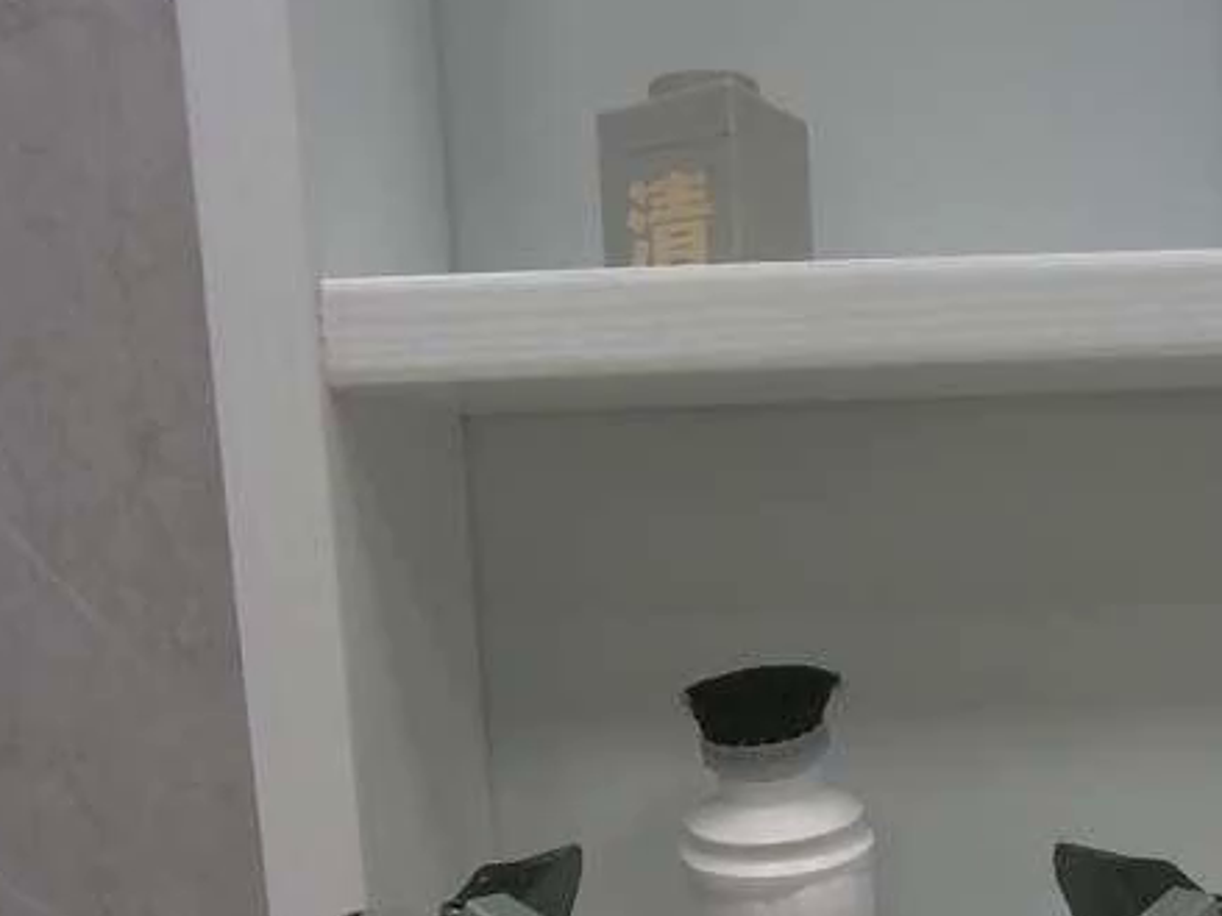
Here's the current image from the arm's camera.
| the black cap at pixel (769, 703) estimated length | 28 mm |
